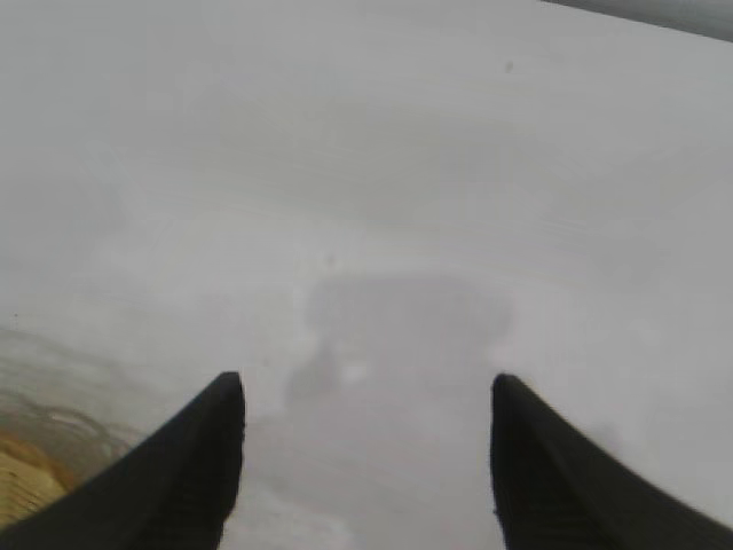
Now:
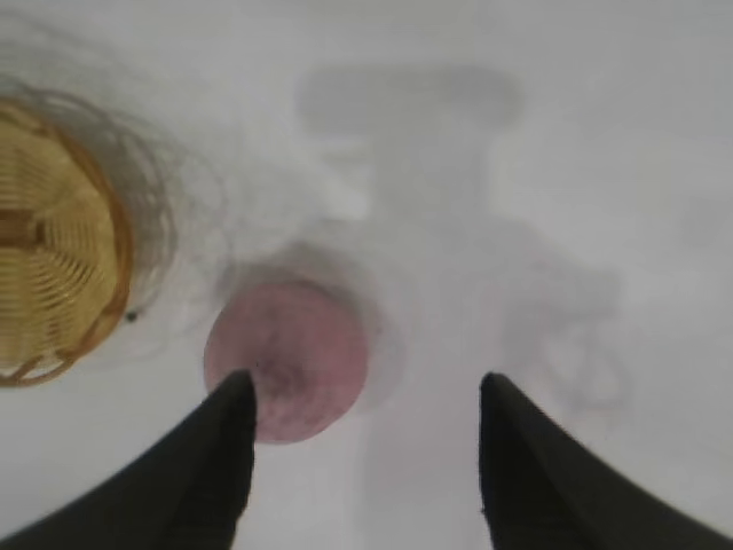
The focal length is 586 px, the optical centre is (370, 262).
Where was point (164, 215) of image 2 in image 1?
hidden
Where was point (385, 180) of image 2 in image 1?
[375, 480]
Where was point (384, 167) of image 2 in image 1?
[373, 467]
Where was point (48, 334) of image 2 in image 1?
out of view
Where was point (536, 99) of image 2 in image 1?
hidden
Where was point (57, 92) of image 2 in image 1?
[57, 412]
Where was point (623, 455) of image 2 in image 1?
out of view
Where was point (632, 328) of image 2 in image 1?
out of view
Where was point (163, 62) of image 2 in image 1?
[160, 377]
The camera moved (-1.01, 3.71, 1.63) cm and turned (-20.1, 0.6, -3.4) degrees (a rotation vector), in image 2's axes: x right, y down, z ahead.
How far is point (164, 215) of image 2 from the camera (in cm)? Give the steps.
Same point in image 1: hidden, so can't triangulate
Depth: about 26.5 cm
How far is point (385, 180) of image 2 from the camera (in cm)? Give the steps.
Same point in image 1: (375, 480)
Lens distortion: small
Without the rotation = (375, 480) rotated by (20.1, -0.6, 3.4) degrees = (362, 265)
Disparity in y = 265 - 180 = 85 px
Pixels from centre = 265 - 262 = 3 px
Depth = (focal length * move down - pixels from centre * move ahead) / disparity = (586 * 3.71 - 3 * 1.63) / 85 = (2174.06 - 4.89) / 85 = 2169.17 / 85 = 25.5 cm
